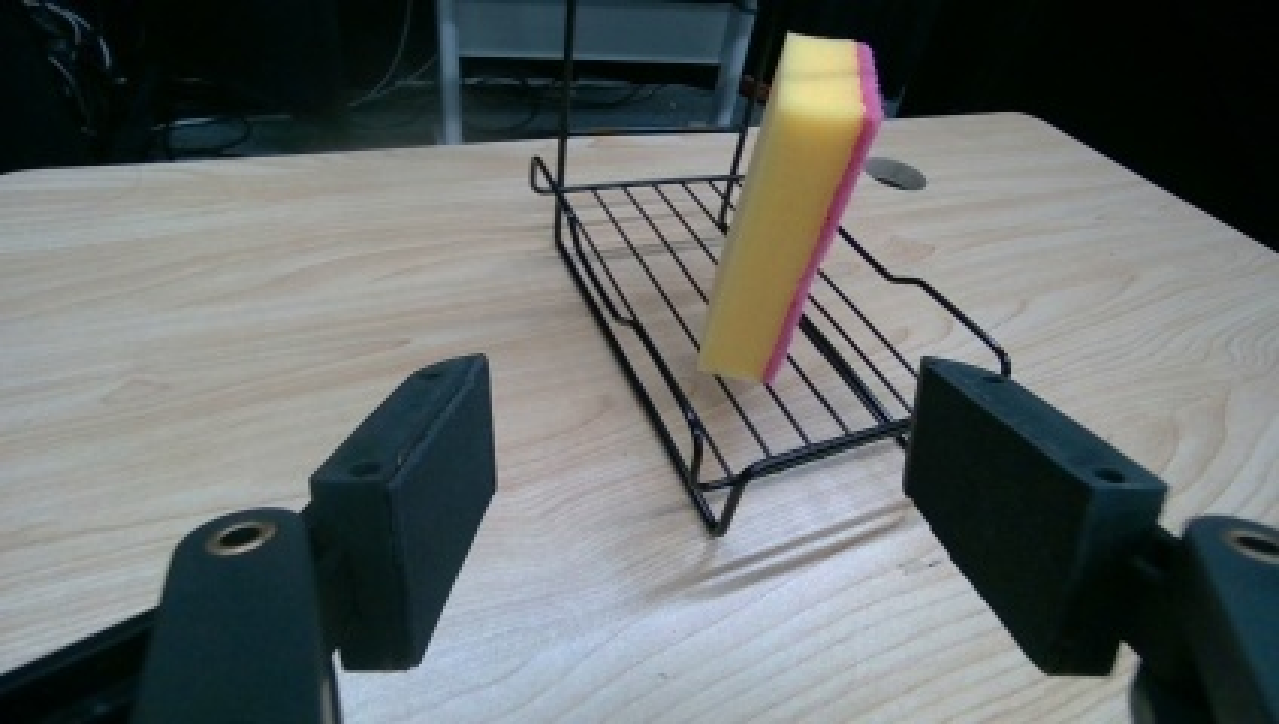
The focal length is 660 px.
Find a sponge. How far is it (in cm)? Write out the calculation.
Location: (825, 113)
Edge pixels: (742, 195), (838, 223)
Size in the image = sqrt((838 - 742)^2 + (223 - 195)^2) = 100 px
True size: about 3.1 cm
Depth = focal length * true size / size in the image = 660 * 3.1 / 100 = 20.5 cm
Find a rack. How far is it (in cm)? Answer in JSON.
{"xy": [641, 227], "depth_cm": 38.6}
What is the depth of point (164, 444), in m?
0.236
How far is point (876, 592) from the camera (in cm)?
23.9
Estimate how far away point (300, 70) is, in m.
1.359
